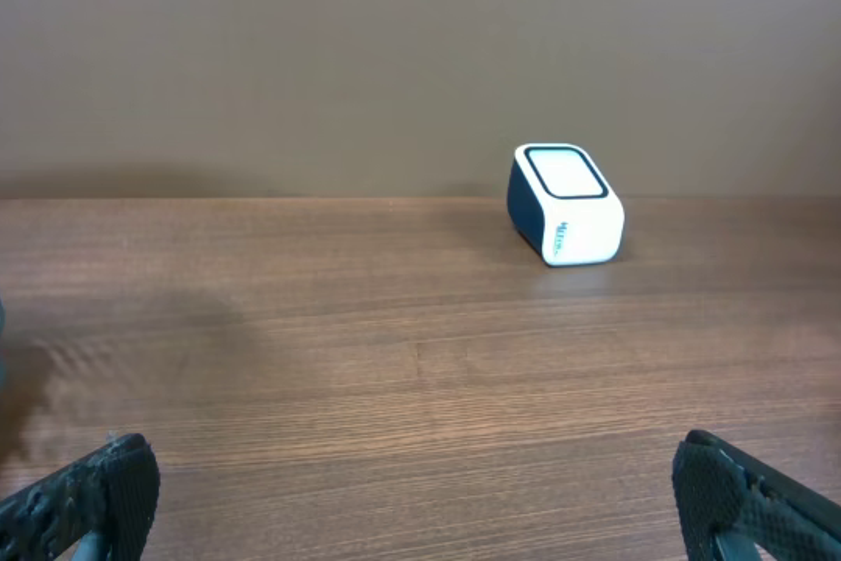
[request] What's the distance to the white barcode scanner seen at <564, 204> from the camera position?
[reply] Roughly 47.9 cm.
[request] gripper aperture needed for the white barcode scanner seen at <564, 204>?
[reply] I'd put it at 11.3 cm.
